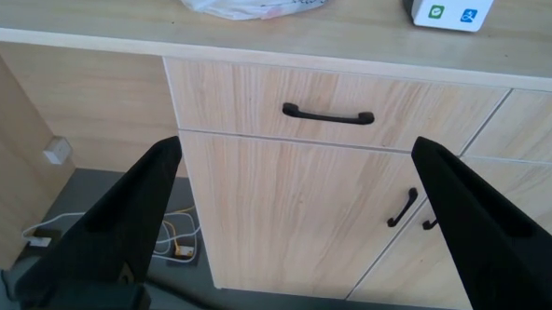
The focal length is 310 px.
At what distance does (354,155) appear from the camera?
19.15 inches

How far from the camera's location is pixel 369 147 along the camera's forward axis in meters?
0.47

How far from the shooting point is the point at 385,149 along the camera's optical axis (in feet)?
1.54

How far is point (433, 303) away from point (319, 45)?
1.01m

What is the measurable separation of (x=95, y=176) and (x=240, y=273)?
87.1 centimetres

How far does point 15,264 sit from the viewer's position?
1.13 meters

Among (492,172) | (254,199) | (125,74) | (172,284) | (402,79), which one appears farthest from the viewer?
(172,284)

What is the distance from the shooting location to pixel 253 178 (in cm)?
55.1

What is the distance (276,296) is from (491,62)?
96.3cm

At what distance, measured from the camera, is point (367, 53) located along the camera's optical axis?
37.9cm

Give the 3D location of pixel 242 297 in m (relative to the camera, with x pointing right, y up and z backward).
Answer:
(-0.117, -0.504, -1.074)

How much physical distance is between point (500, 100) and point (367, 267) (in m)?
0.57

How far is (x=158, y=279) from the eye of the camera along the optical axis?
3.657 feet

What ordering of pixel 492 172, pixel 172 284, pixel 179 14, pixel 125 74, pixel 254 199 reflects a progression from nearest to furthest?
1. pixel 179 14
2. pixel 492 172
3. pixel 254 199
4. pixel 125 74
5. pixel 172 284

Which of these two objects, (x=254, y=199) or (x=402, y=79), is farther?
(x=254, y=199)

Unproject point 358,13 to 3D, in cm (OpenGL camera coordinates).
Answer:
(12.3, 21.2, -45.7)

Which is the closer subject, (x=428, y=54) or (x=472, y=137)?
(x=428, y=54)

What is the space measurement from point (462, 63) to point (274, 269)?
706 mm

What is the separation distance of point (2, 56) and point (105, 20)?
86.2cm

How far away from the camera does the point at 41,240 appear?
1176 mm

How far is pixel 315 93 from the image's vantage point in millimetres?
400

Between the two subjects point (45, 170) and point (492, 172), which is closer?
point (492, 172)

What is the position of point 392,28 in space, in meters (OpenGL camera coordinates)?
(0.163, 0.179, -0.431)
